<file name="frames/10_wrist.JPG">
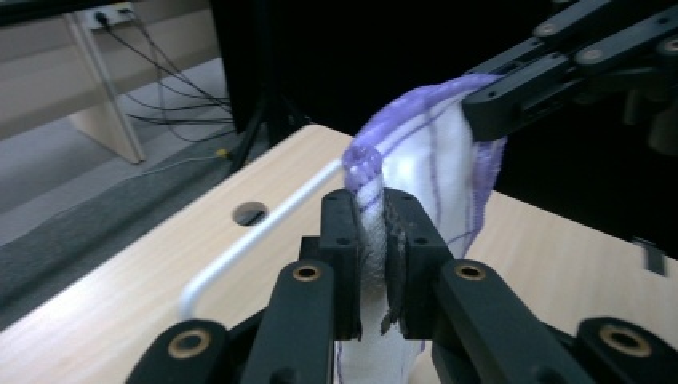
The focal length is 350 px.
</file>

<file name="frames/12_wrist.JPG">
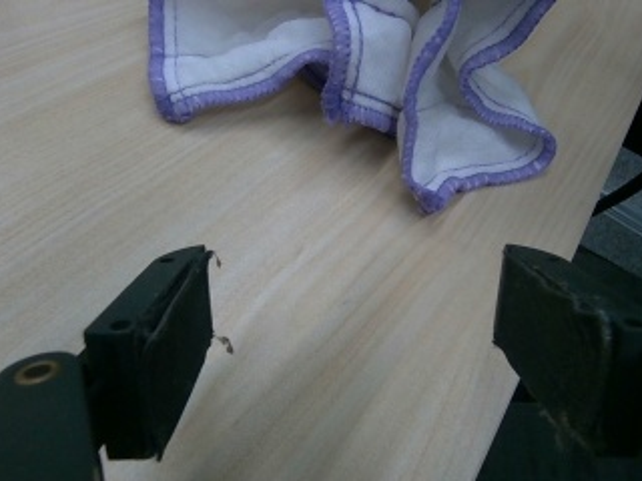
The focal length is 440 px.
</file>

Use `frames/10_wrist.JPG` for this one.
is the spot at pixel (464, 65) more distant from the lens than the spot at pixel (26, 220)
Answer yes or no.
No
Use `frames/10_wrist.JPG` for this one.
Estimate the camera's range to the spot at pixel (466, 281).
Approx. 0.07 m
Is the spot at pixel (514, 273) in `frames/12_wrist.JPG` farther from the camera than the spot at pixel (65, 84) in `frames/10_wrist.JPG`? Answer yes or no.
No
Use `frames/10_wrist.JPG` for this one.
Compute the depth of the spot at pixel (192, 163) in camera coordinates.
Approx. 1.61 m
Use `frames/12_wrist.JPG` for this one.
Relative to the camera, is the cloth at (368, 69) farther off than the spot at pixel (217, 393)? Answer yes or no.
Yes
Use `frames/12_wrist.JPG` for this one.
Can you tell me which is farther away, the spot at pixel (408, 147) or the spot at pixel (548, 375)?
The spot at pixel (408, 147)
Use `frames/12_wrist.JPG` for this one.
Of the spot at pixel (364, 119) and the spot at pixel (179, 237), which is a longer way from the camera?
The spot at pixel (364, 119)
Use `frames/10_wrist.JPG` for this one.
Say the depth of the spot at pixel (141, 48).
Approx. 1.42 m
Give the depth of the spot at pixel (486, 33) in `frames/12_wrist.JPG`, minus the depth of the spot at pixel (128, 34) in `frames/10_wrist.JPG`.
-1.19 m
